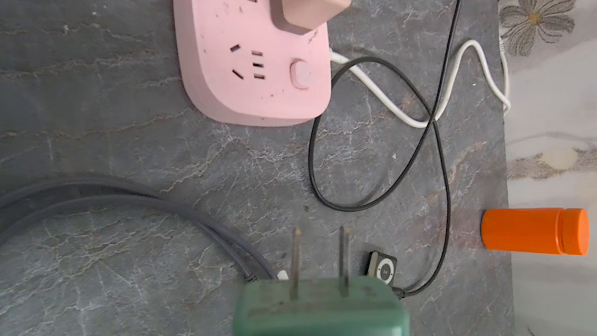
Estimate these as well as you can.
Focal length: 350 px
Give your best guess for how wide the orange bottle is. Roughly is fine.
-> 0.05 m.
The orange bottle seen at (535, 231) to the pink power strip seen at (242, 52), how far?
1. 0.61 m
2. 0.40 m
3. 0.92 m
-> 2. 0.40 m
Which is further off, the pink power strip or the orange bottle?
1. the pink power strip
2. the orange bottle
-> 2. the orange bottle
